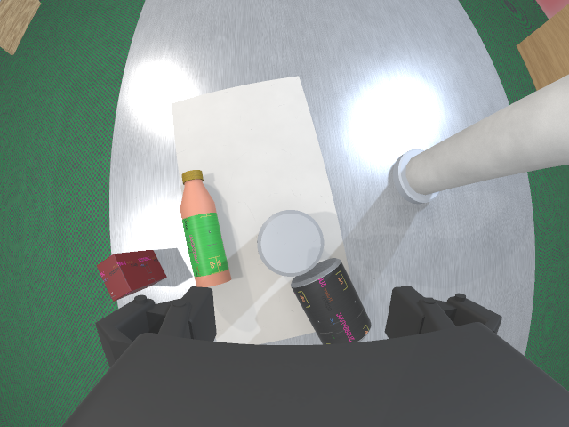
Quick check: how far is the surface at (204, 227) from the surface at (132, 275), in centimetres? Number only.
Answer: 11.0
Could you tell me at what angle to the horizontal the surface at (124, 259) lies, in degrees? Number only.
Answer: 90
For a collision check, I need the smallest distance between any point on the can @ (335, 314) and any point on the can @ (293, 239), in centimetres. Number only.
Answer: 1.8
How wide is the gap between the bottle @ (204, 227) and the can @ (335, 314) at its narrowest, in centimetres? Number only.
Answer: 8.0
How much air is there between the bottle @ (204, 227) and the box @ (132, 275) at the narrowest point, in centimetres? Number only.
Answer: 5.5
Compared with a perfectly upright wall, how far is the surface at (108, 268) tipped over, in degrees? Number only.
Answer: 90
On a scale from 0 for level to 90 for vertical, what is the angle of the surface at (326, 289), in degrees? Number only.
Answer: 1
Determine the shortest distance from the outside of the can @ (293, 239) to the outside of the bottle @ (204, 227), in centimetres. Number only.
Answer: 5.0
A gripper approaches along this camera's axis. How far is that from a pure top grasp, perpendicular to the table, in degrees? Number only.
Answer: 6
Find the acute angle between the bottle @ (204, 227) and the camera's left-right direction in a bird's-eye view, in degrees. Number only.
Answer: 77
